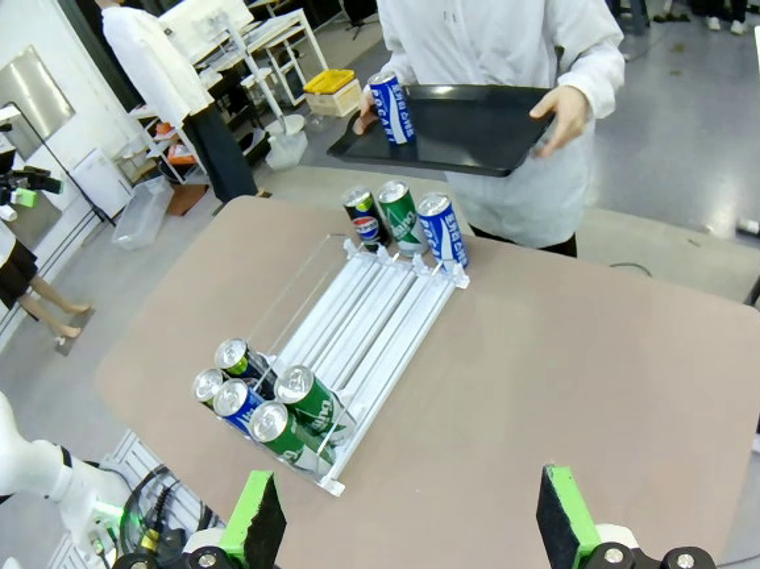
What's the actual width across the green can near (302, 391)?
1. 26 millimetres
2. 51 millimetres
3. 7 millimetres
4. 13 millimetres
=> 2
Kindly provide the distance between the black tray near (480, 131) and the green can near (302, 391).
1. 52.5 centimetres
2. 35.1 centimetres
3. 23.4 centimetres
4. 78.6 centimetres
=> 1
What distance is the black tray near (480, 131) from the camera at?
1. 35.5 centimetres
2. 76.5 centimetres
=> 2
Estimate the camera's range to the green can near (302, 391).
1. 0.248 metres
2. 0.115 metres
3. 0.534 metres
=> 3
